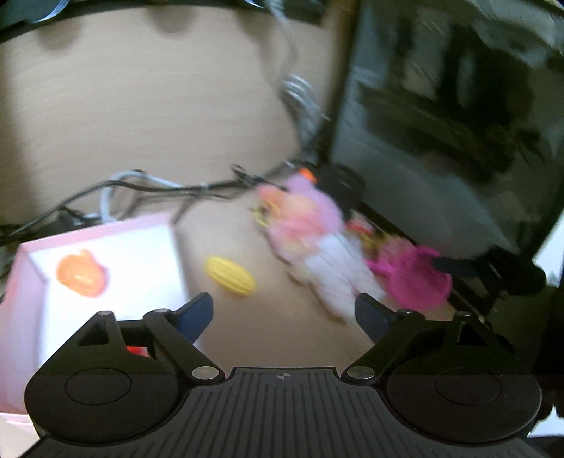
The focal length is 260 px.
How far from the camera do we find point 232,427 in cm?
4.0

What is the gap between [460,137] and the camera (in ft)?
0.85

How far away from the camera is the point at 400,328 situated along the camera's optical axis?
77 mm

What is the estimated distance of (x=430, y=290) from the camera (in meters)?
0.28

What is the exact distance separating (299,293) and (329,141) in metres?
0.26

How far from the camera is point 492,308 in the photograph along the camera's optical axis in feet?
0.82

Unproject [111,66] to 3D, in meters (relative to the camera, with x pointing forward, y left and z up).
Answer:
(0.226, 0.209, 0.201)

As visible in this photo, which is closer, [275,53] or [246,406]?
[246,406]

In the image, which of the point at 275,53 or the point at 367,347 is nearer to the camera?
the point at 367,347

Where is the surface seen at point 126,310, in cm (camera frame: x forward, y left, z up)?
(23.3, 16.3, -8.5)

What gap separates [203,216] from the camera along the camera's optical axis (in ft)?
1.24

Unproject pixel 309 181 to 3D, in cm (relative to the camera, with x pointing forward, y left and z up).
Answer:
(32.7, -3.4, 6.1)

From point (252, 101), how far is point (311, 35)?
0.517 ft

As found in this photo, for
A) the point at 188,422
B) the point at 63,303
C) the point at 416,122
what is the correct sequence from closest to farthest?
the point at 188,422 → the point at 63,303 → the point at 416,122

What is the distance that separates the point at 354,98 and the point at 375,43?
9.9 centimetres

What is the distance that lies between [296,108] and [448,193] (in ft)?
0.92

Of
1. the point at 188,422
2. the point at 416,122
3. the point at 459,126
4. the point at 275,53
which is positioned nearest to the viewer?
the point at 188,422

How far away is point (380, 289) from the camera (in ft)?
0.95

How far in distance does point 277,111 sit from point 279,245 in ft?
0.82

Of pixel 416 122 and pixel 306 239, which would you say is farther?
pixel 416 122

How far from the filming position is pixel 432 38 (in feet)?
0.73

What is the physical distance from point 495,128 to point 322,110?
0.30 meters

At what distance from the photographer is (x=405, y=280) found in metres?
0.30
